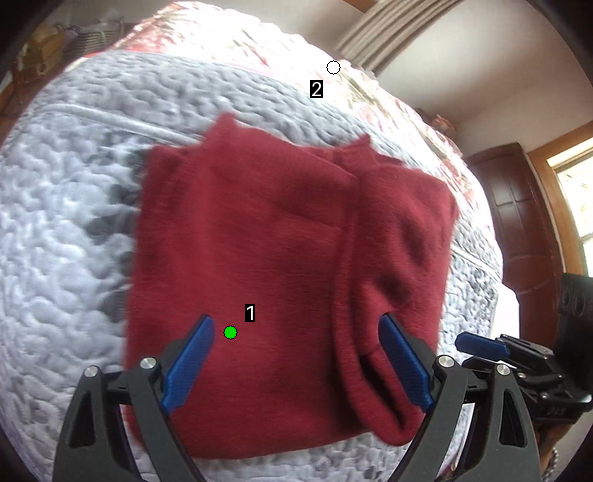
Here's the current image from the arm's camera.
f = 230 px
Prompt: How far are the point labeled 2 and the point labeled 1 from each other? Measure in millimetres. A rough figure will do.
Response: 1063

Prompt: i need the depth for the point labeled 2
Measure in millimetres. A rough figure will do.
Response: 739

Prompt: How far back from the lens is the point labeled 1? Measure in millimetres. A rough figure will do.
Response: 149

